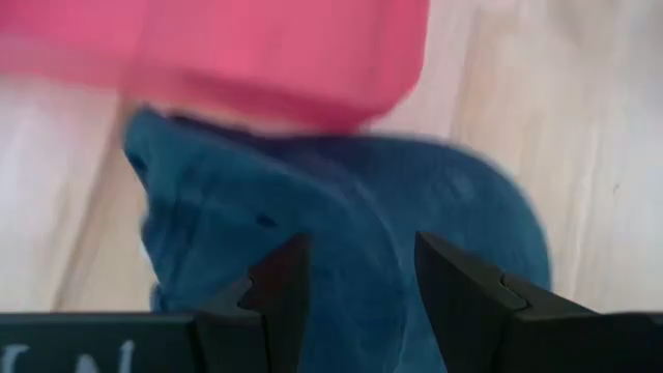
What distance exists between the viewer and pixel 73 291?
0.550ft

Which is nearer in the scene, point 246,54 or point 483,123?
point 246,54

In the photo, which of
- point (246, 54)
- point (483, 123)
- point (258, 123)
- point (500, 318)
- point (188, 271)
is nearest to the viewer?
point (500, 318)

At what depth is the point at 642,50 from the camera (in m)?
0.234

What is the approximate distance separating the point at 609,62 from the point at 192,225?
0.953 feet

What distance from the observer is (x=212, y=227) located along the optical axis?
154mm

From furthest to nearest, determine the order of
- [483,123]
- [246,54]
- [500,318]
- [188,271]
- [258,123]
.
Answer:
[483,123]
[246,54]
[258,123]
[188,271]
[500,318]

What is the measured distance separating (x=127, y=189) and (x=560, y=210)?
26.7 cm

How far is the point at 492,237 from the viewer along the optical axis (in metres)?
0.188

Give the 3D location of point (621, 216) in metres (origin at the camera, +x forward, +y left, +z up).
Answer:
(0.230, -0.199, -0.018)

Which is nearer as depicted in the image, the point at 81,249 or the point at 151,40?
the point at 81,249

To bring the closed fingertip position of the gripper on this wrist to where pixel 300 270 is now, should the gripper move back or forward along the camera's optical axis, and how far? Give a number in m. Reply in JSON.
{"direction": "back", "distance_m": 0.023}

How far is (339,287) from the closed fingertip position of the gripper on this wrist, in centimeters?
5.6

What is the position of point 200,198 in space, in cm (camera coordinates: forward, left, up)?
(15.3, 6.1, -0.4)

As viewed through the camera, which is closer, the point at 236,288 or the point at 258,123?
the point at 236,288

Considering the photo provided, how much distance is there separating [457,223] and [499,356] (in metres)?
0.129

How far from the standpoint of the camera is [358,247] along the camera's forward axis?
0.161m

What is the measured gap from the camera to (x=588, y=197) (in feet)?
0.753

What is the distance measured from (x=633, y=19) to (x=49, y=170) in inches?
14.95

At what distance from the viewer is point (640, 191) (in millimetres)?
233

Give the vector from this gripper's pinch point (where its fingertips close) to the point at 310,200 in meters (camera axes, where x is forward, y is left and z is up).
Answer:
(0.049, 0.021, 0.014)

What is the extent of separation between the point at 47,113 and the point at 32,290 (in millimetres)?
91

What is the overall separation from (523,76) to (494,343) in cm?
22.2

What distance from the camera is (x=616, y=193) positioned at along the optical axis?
23.2 centimetres

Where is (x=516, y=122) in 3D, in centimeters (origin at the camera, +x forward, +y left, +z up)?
(22.7, -12.4, 4.6)

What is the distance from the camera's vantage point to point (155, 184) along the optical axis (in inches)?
5.98

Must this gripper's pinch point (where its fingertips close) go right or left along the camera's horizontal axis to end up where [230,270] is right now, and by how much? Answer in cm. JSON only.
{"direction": "left", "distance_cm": 5.8}
